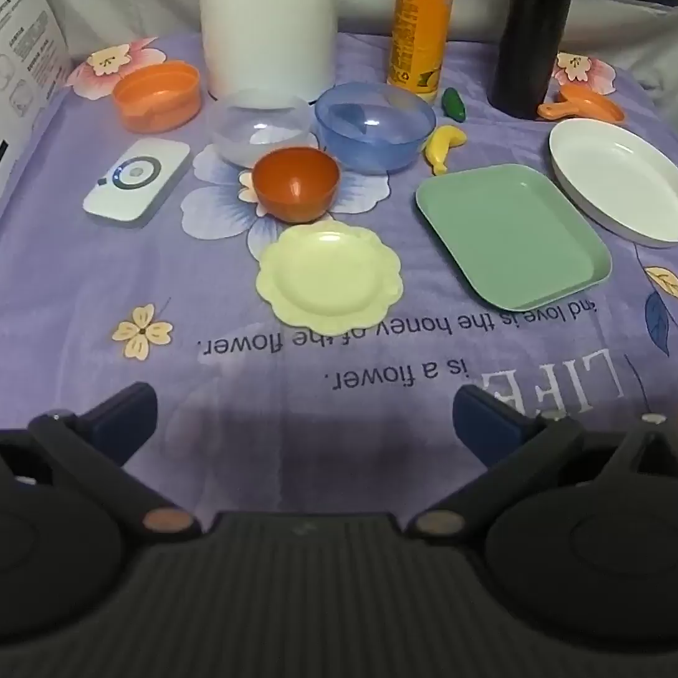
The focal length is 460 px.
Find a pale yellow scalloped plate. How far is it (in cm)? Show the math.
Position in the image: (328, 277)
Edges: (259, 259), (401, 297)
Size in pixels = √((401 - 259)² + (297 - 259)²) = 147 px
Actual size ≈ 9.9 cm
Depth = focal length × actual size / size in pixels = 460 × 9.9 / 147 = 31.0 cm
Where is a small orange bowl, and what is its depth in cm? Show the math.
Position in the image: (295, 184)
Edges: (252, 185), (338, 185)
Size in pixels = 338 - 252 = 86 px
Actual size ≈ 6.3 cm
Depth = focal length × actual size / size in pixels = 460 × 6.3 / 86 = 33.7 cm
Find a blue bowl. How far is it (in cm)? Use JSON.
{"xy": [374, 126], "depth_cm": 42.7}
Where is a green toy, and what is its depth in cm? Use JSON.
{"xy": [453, 104], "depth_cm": 43.0}
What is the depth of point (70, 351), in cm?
27.3
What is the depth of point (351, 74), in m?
0.49
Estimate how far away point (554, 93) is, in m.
0.49
